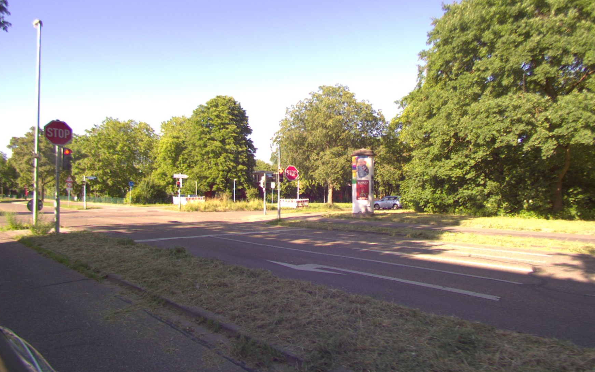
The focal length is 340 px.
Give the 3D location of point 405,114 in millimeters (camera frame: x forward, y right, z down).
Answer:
(31155, 9898, -6384)

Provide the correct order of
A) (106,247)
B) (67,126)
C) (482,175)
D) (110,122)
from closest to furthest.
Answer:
1. (106,247)
2. (67,126)
3. (482,175)
4. (110,122)

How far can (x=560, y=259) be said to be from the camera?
323 inches

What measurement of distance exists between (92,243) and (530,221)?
1751 cm

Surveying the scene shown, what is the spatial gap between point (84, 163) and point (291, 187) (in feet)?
111

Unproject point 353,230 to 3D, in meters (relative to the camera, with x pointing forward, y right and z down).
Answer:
(15.71, 2.60, 2.02)

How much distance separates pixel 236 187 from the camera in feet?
182

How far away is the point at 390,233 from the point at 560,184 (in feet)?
38.6

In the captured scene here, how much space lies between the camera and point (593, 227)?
531 inches

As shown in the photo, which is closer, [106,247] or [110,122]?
[106,247]

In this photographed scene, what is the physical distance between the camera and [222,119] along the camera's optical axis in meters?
54.5

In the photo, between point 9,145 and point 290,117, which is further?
point 9,145

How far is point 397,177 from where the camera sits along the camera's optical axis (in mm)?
28721

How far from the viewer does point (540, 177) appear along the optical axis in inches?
750

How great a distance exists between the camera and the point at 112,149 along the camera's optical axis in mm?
55437

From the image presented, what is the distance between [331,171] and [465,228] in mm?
12980

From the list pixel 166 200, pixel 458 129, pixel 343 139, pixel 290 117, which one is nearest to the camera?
pixel 458 129

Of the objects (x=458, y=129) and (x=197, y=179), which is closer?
(x=458, y=129)

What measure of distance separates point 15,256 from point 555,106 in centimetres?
1986

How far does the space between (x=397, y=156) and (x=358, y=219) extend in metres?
14.4

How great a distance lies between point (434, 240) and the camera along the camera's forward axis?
12257 millimetres

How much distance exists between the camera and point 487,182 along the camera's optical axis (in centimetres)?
2040

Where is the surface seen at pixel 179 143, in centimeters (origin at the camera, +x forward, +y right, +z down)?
(6109, -2113, -732)
